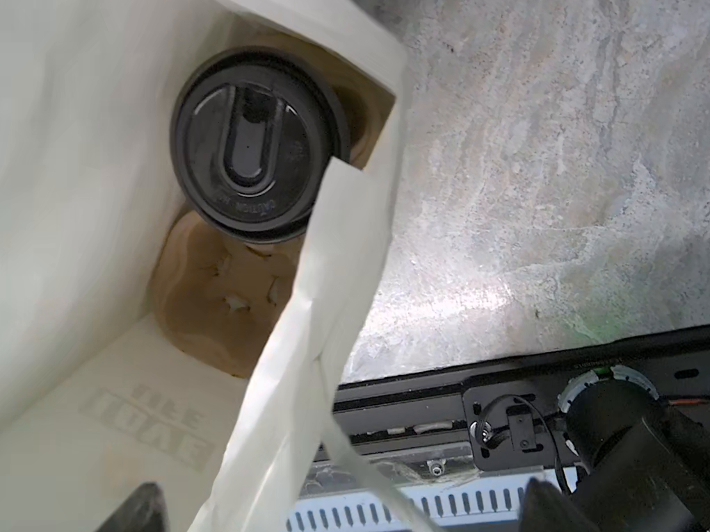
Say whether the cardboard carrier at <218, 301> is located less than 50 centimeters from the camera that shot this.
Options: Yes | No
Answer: Yes
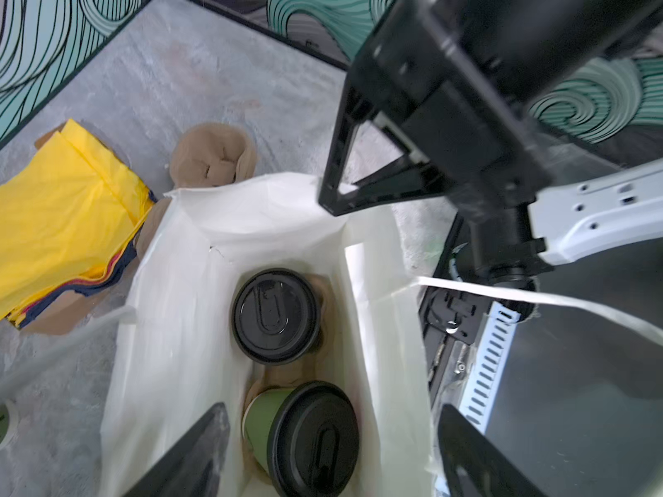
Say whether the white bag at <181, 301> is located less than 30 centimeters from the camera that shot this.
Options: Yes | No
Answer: Yes
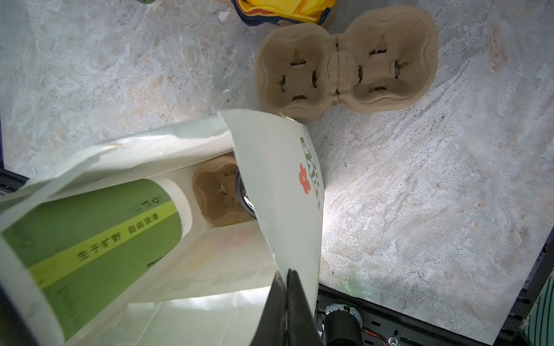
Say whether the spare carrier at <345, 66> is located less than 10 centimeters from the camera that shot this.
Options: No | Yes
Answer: No
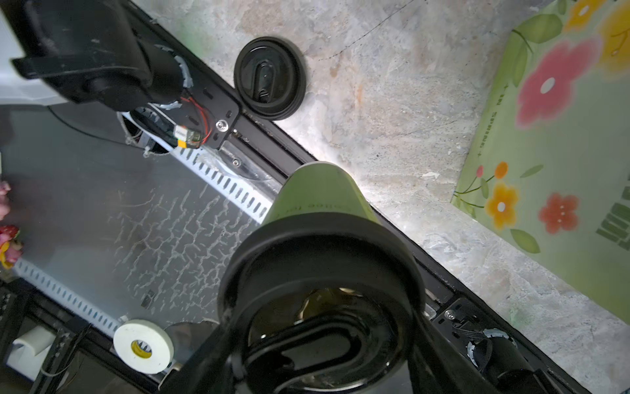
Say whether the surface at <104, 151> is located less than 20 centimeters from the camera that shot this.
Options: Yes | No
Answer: No
